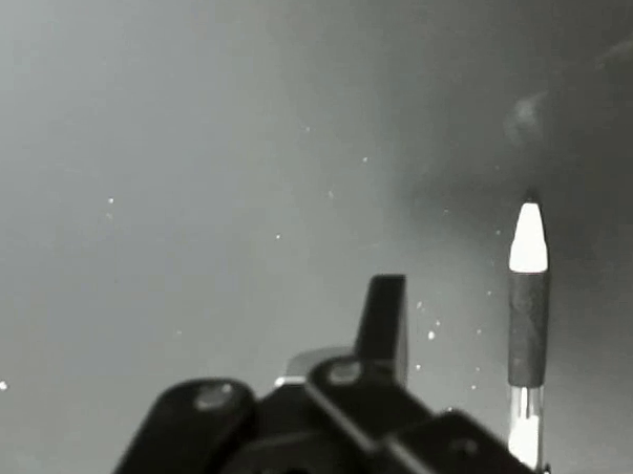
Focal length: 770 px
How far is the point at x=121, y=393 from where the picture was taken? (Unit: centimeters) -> Along the camera's viewing axis, the point at x=121, y=393 is 26.8 centimeters out.
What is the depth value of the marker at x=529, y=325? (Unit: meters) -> From where the picture was taken, the marker at x=529, y=325 is about 0.228 meters away.
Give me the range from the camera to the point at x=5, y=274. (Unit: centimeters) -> The point at x=5, y=274 has a depth from the camera of 27.1 centimeters.
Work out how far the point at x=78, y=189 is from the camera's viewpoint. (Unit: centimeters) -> From the lens, the point at x=78, y=189 is about 26.0 centimeters away.
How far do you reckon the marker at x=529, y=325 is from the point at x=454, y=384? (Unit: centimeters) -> Going straight from the marker at x=529, y=325 to the point at x=454, y=384 covers 3.0 centimeters.
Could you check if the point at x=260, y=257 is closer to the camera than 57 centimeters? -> Yes
